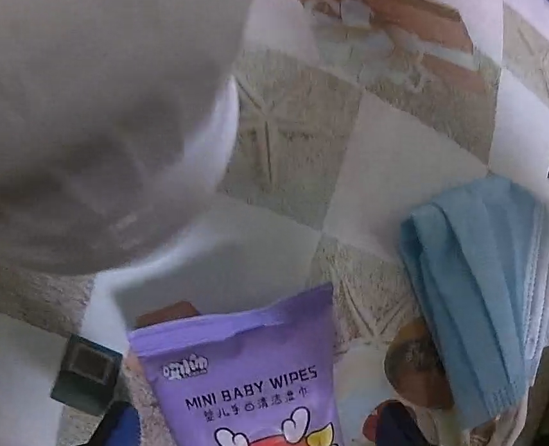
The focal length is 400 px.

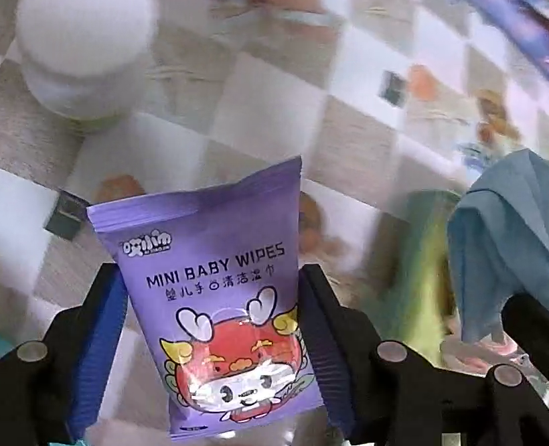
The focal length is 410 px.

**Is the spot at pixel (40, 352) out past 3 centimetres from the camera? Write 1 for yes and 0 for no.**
1

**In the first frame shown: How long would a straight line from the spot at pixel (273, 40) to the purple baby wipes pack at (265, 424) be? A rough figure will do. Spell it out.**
fourteen centimetres

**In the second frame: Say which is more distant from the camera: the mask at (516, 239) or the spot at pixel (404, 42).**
the spot at pixel (404, 42)

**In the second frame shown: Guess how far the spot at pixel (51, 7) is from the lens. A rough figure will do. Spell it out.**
eleven centimetres

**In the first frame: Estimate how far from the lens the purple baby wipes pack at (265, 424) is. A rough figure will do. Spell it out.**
eleven centimetres

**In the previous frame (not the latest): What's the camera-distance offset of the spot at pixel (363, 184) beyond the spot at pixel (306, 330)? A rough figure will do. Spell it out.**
three centimetres

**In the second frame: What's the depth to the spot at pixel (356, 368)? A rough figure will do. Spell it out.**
eight centimetres

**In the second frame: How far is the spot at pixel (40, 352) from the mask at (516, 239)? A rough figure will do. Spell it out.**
sixteen centimetres

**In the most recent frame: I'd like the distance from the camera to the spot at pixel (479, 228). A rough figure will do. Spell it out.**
fifteen centimetres

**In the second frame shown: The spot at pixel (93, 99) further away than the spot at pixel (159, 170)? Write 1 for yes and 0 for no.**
0

